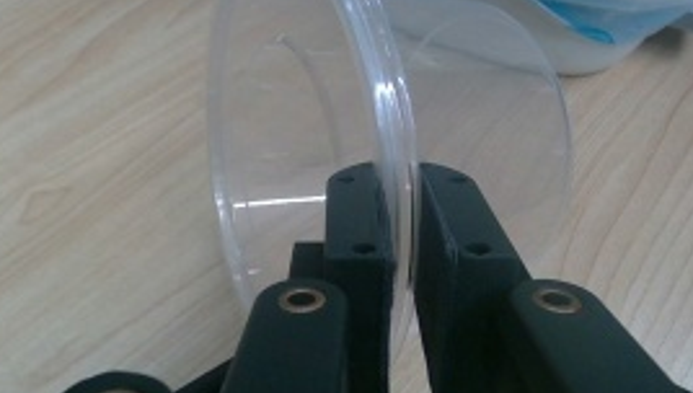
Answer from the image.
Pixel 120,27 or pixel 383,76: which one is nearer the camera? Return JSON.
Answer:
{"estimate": "pixel 383,76"}
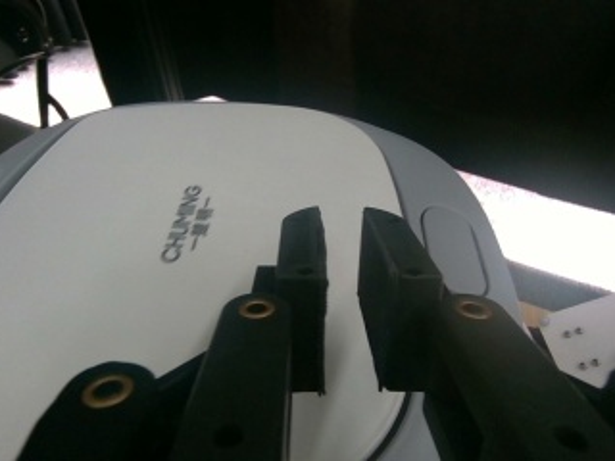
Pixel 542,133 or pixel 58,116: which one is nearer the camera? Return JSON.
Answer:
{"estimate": "pixel 58,116"}
